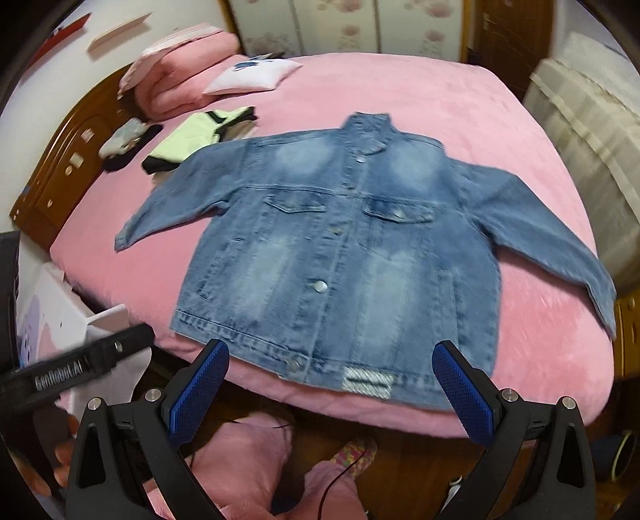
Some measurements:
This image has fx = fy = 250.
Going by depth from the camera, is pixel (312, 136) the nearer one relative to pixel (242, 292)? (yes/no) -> No
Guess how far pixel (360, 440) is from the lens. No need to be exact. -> 0.79 m
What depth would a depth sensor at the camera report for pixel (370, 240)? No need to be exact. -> 0.46 m
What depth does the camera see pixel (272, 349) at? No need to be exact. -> 0.38 m
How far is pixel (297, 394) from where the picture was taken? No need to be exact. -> 0.38 m
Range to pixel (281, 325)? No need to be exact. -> 0.40 m
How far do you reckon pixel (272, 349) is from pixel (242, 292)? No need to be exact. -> 0.13 m
